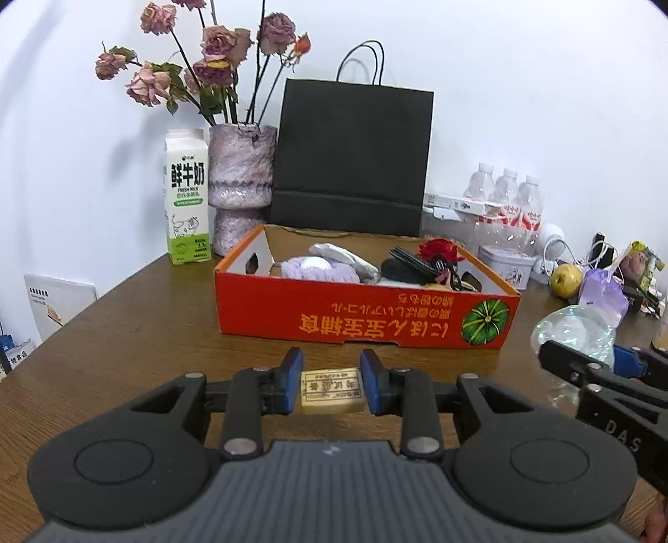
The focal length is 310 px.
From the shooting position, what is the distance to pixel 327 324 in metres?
0.31

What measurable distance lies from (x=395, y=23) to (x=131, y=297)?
70.0cm

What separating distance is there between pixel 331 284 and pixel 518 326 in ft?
0.95

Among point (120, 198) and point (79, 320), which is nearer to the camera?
point (79, 320)

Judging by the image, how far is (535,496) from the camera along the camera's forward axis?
0.04 m

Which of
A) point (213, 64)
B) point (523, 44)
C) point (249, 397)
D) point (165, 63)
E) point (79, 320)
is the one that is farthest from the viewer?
point (523, 44)

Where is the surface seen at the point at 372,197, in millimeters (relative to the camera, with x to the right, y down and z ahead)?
(67, -135, 503)

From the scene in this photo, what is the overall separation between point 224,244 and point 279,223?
0.11 metres

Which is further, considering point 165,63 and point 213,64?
point 165,63

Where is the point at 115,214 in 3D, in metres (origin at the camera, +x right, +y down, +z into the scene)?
(-0.546, -0.162, 0.633)

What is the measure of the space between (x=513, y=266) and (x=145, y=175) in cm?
80.8

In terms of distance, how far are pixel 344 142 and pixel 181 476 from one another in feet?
1.66

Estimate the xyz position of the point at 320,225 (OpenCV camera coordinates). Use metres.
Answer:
(-0.021, -0.089, 0.520)

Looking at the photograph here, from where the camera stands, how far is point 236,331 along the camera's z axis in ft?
1.02

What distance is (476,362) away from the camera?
0.30 metres

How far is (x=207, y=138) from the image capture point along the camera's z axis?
53.8 centimetres

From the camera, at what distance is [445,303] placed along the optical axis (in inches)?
11.79

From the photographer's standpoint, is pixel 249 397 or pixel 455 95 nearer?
pixel 249 397

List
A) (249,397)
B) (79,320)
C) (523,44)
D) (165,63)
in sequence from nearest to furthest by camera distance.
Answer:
(249,397)
(79,320)
(165,63)
(523,44)

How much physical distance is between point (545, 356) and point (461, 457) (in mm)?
143

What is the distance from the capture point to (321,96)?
1.484ft

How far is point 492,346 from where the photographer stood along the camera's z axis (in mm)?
323

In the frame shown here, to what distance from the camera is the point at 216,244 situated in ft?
1.80
